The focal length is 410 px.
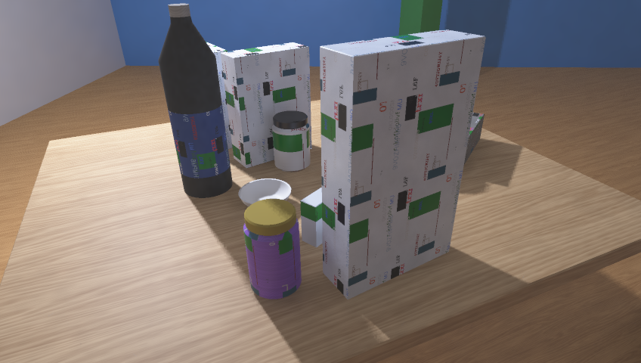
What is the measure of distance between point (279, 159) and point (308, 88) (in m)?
0.16

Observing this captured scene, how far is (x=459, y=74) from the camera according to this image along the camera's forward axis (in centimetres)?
44.7

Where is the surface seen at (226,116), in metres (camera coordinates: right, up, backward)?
(-0.200, 0.138, -0.876)

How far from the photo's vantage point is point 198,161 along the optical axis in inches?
27.25

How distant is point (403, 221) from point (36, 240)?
0.55 metres

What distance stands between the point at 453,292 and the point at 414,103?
0.25 metres

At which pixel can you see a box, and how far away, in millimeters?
(393, 151), 442 millimeters

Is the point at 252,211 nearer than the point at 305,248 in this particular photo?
Yes

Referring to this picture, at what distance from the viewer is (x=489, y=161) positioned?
2.750 ft

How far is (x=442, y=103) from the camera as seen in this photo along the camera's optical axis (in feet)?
1.48

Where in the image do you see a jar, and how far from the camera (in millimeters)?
(291, 141), 770 millimeters

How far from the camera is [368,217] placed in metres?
0.46

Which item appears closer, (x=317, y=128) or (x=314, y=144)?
(x=314, y=144)

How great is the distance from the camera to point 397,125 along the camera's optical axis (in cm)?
42.9

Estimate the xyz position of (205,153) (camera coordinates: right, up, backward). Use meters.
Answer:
(-0.192, 0.047, -0.689)

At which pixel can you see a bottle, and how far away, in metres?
[194,107], 0.648 metres

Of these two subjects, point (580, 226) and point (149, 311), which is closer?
point (149, 311)

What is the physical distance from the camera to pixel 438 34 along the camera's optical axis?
45.8 centimetres

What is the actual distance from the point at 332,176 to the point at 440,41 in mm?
178

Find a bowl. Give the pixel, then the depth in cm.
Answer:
(264, 190), 72.9 cm

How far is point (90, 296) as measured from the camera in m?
0.52
